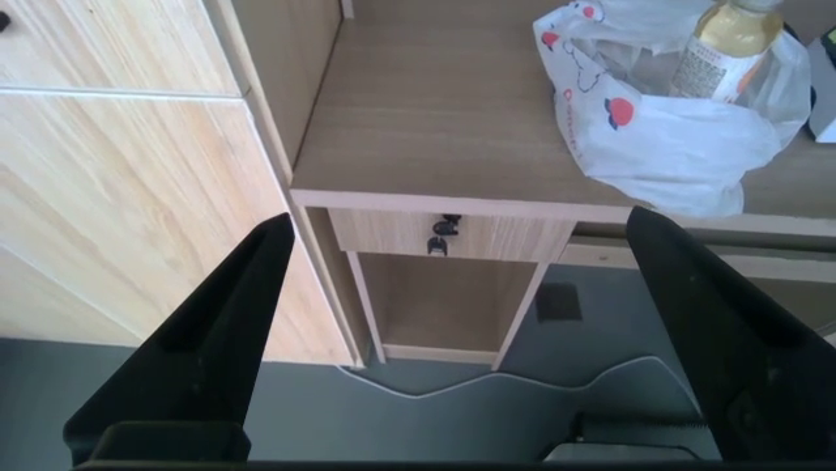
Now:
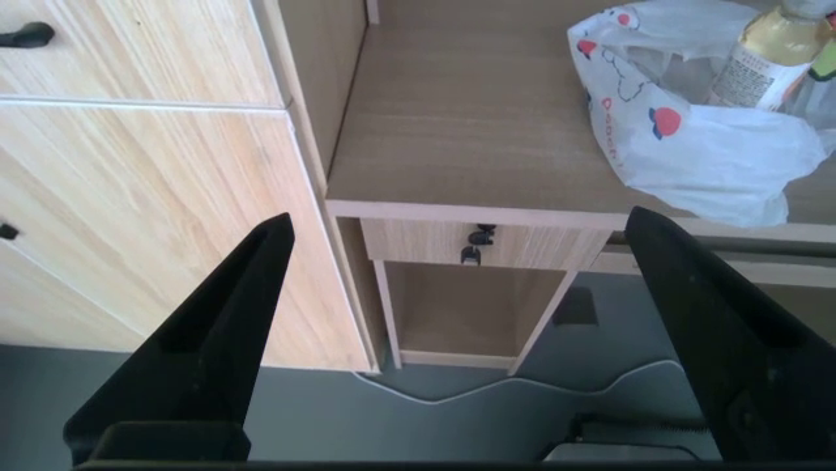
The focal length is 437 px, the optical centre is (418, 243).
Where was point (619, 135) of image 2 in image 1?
[579, 126]
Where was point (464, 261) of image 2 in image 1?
[431, 251]
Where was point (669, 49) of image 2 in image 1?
[638, 43]
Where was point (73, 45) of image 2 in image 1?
[30, 32]
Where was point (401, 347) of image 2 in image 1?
[384, 341]
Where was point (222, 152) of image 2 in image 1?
[185, 141]
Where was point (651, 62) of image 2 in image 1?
[620, 55]
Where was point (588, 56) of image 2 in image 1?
[551, 48]
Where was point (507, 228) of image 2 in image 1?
[472, 218]
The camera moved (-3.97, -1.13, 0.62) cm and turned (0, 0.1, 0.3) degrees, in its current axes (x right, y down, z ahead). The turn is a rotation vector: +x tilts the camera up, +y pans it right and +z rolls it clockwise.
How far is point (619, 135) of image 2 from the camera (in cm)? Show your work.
In image 1: (579, 126)
Lens distortion: small
With the camera's turn undone = (579, 126) rotated by (0, -0.1, -0.3) degrees = (578, 125)
Parallax in x = 578 - 619 = -41 px
Pixels from centre = 578 - 418 = 160 px
Depth = (focal length * move right - pixels from centre * move ahead) / parallax = (437 * (-3.97) - 160 * 0.62) / (-41) = (-1734.89 - 99.2) / (-41) = -1834.09 / (-41) = 44.7 cm
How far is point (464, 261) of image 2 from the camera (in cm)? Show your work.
In image 1: (431, 251)
Lens distortion: small
With the camera's turn undone = (431, 251) rotated by (0, -0.1, -0.3) degrees = (430, 251)
Parallax in x = 430 - 464 = -34 px
Pixels from centre = 430 - 418 = 12 px
Depth = (focal length * move right - pixels from centre * move ahead) / parallax = (437 * (-3.97) - 12 * 0.62) / (-34) = (-1734.89 - 7.44) / (-34) = -1742.33 / (-34) = 51.2 cm
